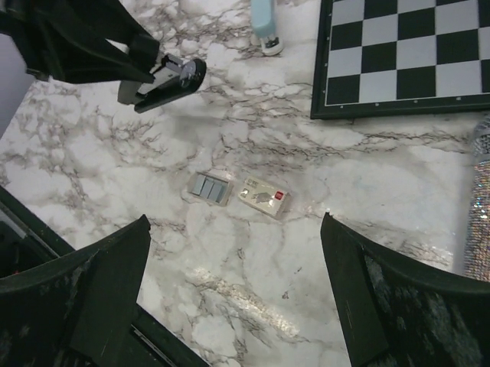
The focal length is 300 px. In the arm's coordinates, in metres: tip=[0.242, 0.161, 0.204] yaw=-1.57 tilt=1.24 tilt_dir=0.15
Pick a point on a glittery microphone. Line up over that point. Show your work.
Glittery microphone: at (477, 246)
Where the gripper would land: (314, 258)
Gap right in the image ~ 0.138 m
Gap up in the image ~ 0.000 m
Image right, in the arm's axes = (cos(yaw), sin(yaw)) = (cos(-1.57), sin(-1.57)) = (0.001, -1.000)
Image up, in the arm's axes = (-sin(yaw), cos(yaw)) = (1.000, 0.001)
Move = gap right * image right + gap up * image up = 0.138 * (0.001, -1.000) + 0.000 * (1.000, 0.001) = (0.000, -0.138) m
New position = tip + move = (0.242, 0.161) + (0.000, -0.138) = (0.242, 0.023) m
Length of the move = sqrt(0.000**2 + (-0.138)**2) = 0.138 m
Lined up already (within 0.02 m)? 0.138 >= 0.02, so no
